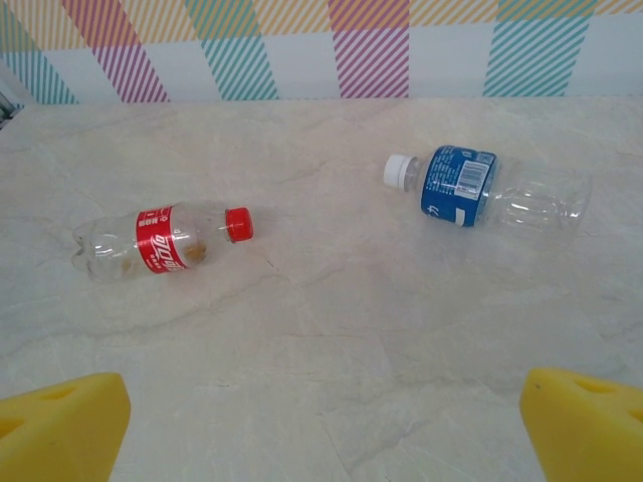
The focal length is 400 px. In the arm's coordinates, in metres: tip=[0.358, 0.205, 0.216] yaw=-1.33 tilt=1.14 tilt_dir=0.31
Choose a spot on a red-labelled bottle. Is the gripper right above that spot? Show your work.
Red-labelled bottle: at (167, 241)
Going straight down, the gripper lands: below the image
Gap right in the image ≈ -0.155 m
Gap up in the image ≈ 0.180 m
Image right, in the arm's axes = (cos(yaw), sin(yaw)) = (cos(-1.33), sin(-1.33)) = (0.238, -0.971)
Image up, in the arm's axes = (-sin(yaw), cos(yaw)) = (0.971, 0.238)
Move = gap right × image right + gap up × image up = -0.155 × (0.238, -0.971) + 0.180 × (0.971, 0.238) = (0.138, 0.193) m
Target = tip + move = (0.358, 0.205) + (0.138, 0.193) = (0.496, 0.398) m
Length of the move = √(0.138² + 0.193²) = 0.237 m
Lined up (within 0.02 m)? 0.237 ≥ 0.02, so no
